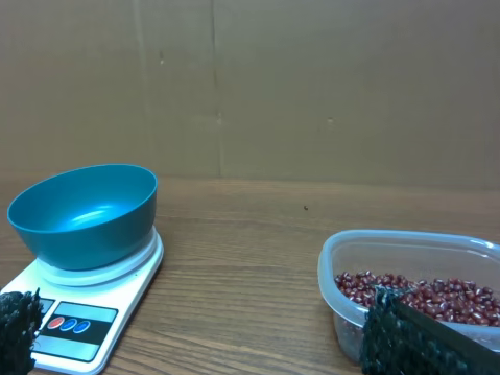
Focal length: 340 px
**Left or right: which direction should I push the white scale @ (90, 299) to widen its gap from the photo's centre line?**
left

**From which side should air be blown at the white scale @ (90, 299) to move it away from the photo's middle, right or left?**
right

